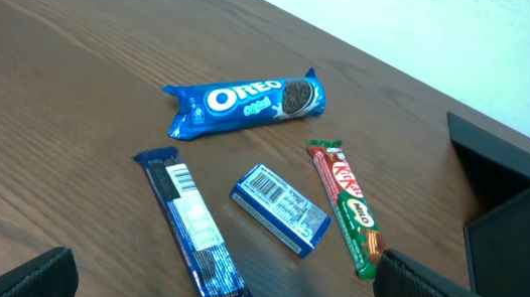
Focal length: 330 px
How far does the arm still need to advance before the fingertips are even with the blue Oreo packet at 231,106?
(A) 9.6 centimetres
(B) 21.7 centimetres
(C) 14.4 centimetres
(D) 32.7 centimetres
B
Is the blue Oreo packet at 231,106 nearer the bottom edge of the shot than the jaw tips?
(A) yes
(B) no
B
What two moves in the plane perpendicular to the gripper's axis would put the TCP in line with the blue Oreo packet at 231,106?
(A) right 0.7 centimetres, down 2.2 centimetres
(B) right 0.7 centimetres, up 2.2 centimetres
A
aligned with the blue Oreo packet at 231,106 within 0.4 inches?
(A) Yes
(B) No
B
